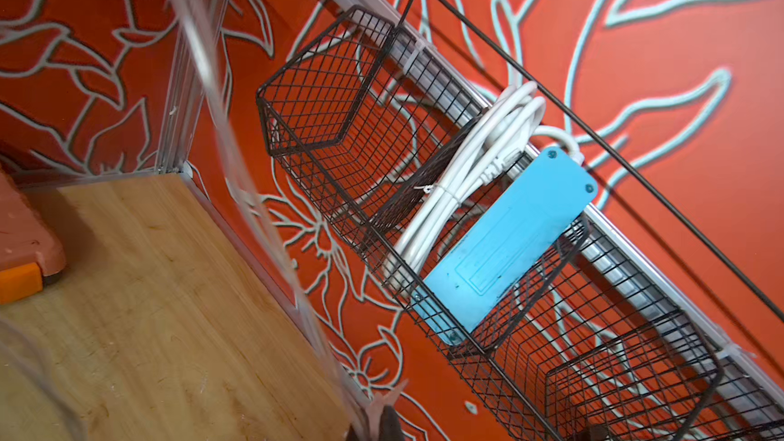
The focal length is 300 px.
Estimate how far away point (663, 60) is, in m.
0.234
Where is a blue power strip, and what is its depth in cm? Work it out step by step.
Position in the image: (539, 206)
Edge pixels: (446, 307), (577, 164)
Size in the image = sqrt((577 - 446)**2 + (307 - 164)**2) = 194 px
True size ~ 14.2 cm
Depth = focal length * true size / size in the image = 300 * 14.2 / 194 = 22.0 cm
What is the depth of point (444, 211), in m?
0.231
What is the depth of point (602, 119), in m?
0.262
